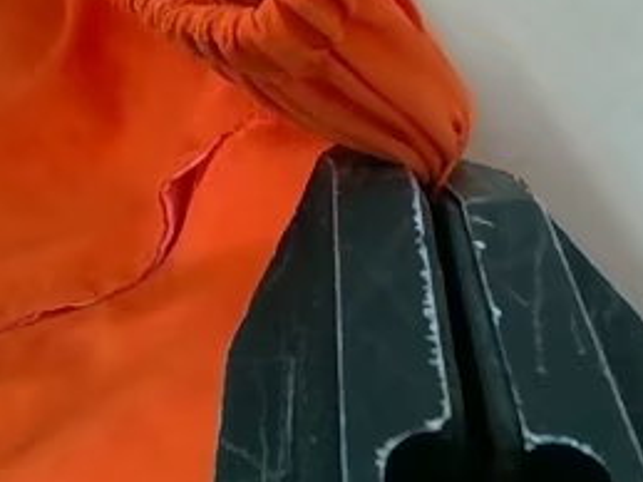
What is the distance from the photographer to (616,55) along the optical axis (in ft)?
0.441

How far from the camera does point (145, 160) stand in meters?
0.151

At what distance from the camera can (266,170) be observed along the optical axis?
0.435ft

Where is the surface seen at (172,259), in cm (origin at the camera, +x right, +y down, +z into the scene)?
(-2.1, 0.2, 13.8)

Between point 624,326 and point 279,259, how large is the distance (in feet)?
0.080

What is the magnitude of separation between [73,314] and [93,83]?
43 mm

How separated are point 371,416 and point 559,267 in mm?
18

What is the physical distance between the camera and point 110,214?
14.8cm

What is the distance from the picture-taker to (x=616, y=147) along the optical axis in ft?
0.418

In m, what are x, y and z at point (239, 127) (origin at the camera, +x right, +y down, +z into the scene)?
(-0.012, -0.016, 0.139)

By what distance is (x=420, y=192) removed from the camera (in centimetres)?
7.6

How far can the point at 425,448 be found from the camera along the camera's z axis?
6.1 centimetres

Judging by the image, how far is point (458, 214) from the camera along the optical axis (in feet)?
0.243

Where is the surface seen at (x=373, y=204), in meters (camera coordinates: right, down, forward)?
(0.004, -0.003, 0.074)

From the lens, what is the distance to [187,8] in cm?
8.1

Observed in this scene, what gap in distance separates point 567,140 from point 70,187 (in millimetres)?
77

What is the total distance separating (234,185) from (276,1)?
65 mm
